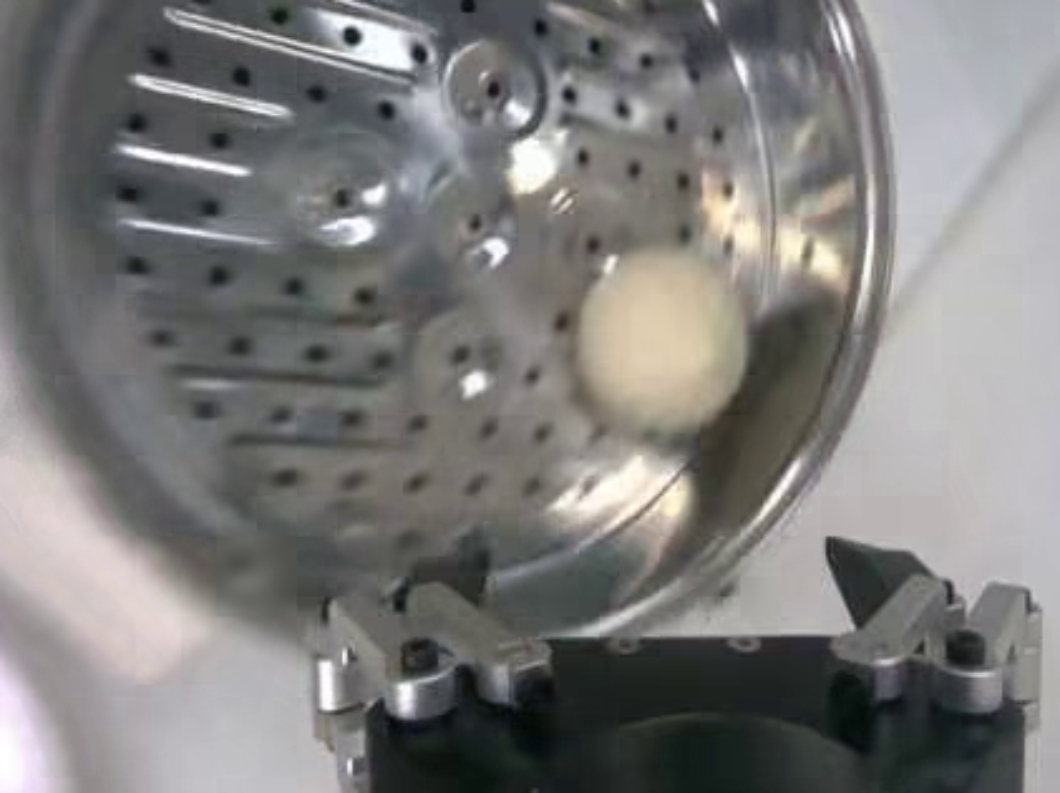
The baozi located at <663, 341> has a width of seven centimetres.
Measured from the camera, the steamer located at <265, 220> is twenty-nine centimetres away.
